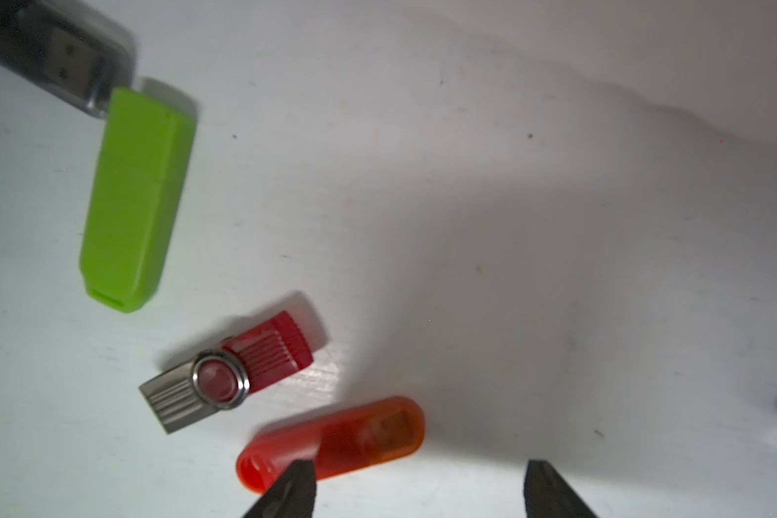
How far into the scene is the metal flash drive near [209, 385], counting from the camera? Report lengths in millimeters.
100mm
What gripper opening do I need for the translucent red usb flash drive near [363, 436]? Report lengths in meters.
0.019m
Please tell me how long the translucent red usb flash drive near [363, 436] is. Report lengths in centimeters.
6.5cm
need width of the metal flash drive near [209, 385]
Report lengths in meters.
0.017m
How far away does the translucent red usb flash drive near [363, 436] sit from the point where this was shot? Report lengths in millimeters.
104mm
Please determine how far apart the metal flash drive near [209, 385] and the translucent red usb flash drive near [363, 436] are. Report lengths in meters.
0.049m
